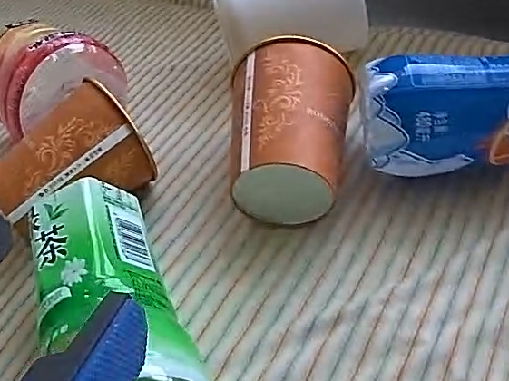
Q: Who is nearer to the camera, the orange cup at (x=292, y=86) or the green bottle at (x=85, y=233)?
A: green bottle
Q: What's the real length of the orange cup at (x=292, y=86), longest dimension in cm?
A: 10.1
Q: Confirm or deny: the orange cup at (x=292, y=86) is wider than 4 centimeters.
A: yep
